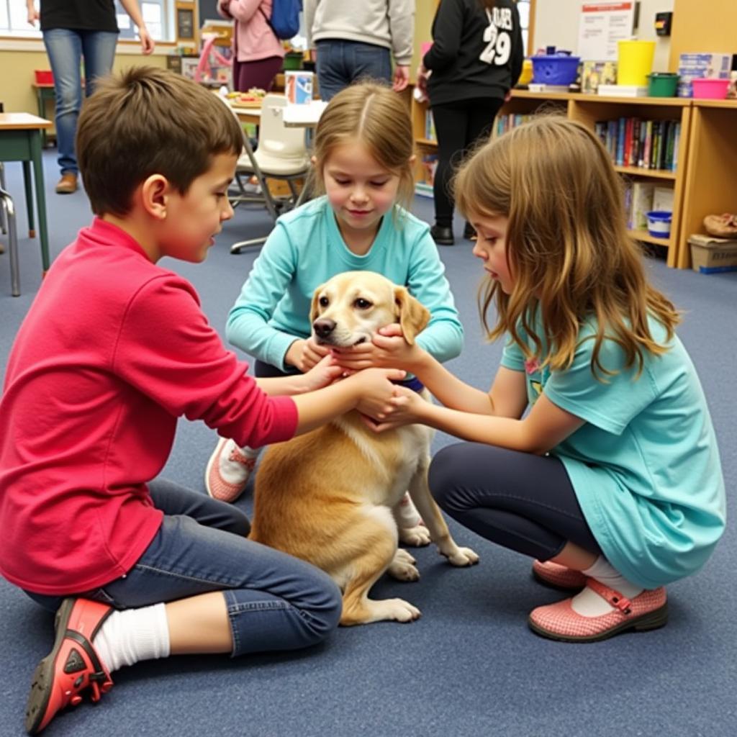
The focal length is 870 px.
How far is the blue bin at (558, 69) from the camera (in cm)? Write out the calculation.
Edges: (531, 65), (579, 65)
Actual span ≈ 30.5 cm
Apparent span = 579 − 531 = 48 px
Distance = focal length × actual span ÷ apparent span = 870 × 30.5 ÷ 48 = 552.8 cm
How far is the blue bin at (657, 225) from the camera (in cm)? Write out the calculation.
Edges: (659, 210), (659, 238)
Actual span ≈ 15.9 cm
Apparent span = 238 − 210 = 28 px
Distance = focal length × actual span ÷ apparent span = 870 × 15.9 ÷ 28 = 494.0 cm
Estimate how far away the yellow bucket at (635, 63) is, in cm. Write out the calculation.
Edges: (635, 39), (635, 87)
Actual span ≈ 27.3 cm
Apparent span = 87 − 39 = 48 px
Distance = focal length × actual span ÷ apparent span = 870 × 27.3 ÷ 48 = 494.8 cm
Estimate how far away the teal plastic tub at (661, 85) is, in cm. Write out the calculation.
Edges: (647, 85), (678, 85)
Actual span ≈ 17.2 cm
Apparent span = 678 − 647 = 31 px
Distance = focal length × actual span ÷ apparent span = 870 × 17.2 ÷ 31 = 482.7 cm
